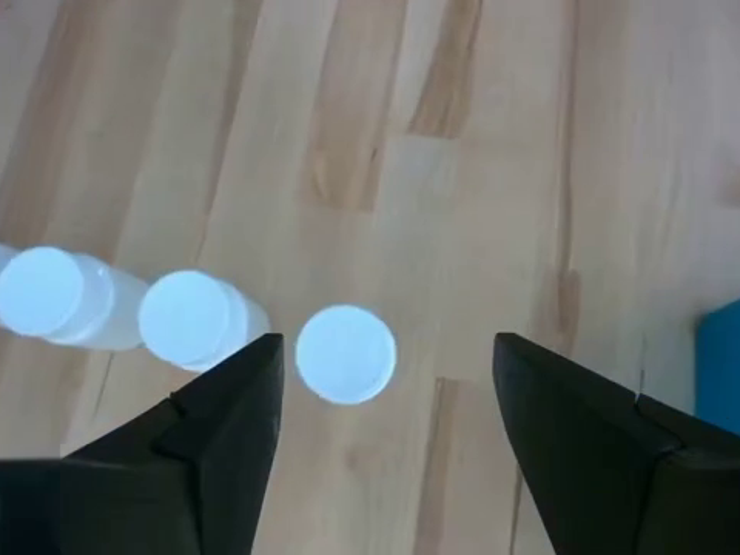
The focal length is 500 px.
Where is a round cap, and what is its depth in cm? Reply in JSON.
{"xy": [347, 346], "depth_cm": 18.8}
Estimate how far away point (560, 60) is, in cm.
28.9
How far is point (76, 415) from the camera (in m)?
0.255
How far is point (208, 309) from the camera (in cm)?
19.2
